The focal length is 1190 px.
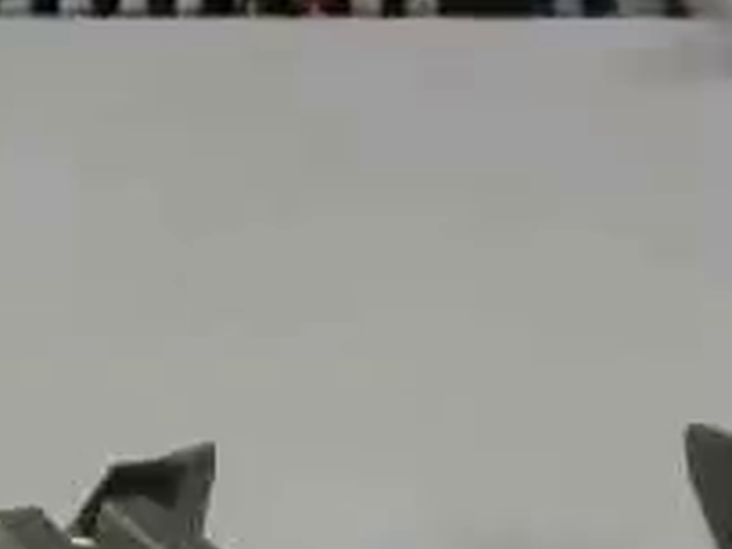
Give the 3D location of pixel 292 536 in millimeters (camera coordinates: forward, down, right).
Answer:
(336, 72, -20)

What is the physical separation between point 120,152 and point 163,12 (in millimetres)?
951

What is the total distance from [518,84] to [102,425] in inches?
13.41

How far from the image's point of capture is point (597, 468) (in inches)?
14.10

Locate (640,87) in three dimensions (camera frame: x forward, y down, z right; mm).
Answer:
(633, -101, 149)

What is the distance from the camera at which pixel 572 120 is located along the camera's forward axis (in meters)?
0.59

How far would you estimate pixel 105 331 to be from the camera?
429mm

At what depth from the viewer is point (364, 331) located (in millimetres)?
427

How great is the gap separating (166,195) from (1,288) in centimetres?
9.3

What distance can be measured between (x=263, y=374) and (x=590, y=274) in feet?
0.45

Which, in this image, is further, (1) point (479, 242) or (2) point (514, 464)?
(1) point (479, 242)

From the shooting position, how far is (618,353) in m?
0.41

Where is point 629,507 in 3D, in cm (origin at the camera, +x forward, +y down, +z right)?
(34.3, 6.7, 7.7)

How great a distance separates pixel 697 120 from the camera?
0.59 meters

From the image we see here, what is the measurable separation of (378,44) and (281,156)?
161 millimetres

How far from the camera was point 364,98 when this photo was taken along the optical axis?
2.029 ft

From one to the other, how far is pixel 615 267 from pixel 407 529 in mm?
170

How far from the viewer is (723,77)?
0.65 m

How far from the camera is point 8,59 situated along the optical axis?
67.6 centimetres
